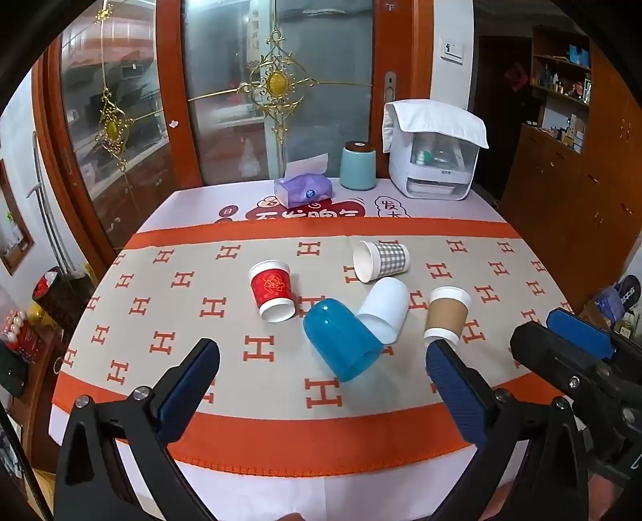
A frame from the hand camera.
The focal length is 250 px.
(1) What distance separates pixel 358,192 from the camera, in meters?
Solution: approx. 0.719 meters
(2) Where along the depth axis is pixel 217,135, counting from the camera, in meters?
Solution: approx. 0.698 meters
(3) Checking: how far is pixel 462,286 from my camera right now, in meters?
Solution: approx. 0.436 meters
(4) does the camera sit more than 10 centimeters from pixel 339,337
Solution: yes
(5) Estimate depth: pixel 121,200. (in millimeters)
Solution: approx. 961 millimeters
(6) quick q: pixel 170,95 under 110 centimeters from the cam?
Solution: yes
